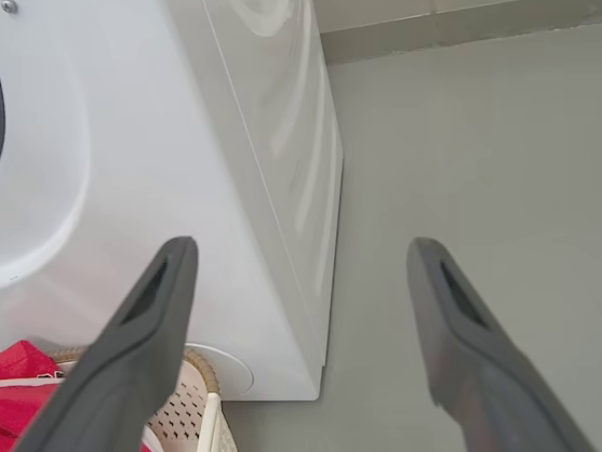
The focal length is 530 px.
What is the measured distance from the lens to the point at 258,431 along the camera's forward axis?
52.7 cm

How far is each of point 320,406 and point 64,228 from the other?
0.978 ft

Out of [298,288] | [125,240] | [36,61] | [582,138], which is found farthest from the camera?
[582,138]

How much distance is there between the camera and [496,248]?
0.622 meters

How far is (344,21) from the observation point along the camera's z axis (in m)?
1.021

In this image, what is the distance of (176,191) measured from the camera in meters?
0.340

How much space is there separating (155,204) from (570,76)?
738 millimetres

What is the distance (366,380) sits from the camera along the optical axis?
54.0 centimetres

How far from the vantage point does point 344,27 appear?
1000mm

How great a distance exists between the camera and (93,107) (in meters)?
0.301

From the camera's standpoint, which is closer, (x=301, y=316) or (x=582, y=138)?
(x=301, y=316)

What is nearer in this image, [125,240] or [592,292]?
[125,240]

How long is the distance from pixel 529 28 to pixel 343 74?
33.7 centimetres

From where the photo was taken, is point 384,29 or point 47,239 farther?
point 384,29

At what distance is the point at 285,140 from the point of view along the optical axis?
468mm

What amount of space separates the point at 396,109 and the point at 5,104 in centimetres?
66.3

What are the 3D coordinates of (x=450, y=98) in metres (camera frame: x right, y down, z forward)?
(0.243, -0.208, 0.870)

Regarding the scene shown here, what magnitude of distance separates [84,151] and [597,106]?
71.7cm

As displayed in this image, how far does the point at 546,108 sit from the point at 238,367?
23.53 inches

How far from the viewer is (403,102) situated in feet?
2.939

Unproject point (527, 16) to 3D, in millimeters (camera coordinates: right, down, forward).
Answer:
(398, -368, 934)

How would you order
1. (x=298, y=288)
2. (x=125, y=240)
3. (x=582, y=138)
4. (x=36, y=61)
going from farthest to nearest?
(x=582, y=138), (x=298, y=288), (x=125, y=240), (x=36, y=61)

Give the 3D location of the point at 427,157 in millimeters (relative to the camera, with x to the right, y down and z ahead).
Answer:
(182, -100, 772)
